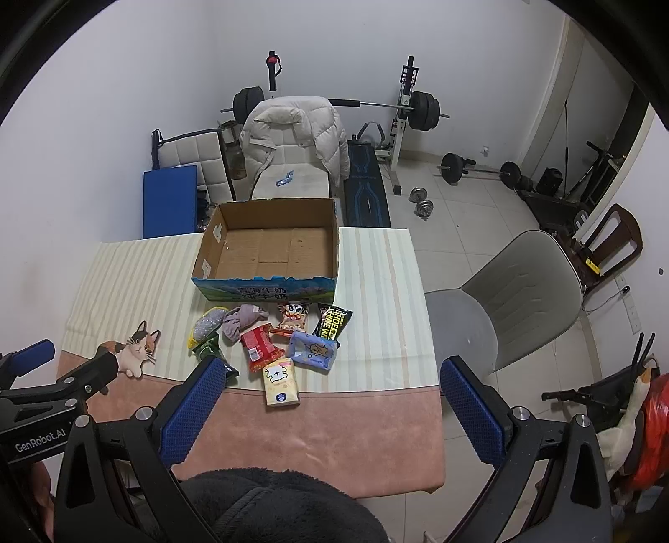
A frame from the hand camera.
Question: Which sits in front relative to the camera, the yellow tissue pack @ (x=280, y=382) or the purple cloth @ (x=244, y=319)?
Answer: The yellow tissue pack.

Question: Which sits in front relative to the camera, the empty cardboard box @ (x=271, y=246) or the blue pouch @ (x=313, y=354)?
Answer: The blue pouch.

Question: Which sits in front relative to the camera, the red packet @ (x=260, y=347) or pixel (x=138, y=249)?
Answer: The red packet @ (x=260, y=347).

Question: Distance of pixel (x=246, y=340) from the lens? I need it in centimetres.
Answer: Roughly 51.6 cm.

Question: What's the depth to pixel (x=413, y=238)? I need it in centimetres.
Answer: Roughly 161.2 cm.

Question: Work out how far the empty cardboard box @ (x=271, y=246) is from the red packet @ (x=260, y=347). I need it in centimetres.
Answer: Roughly 29.2 cm.

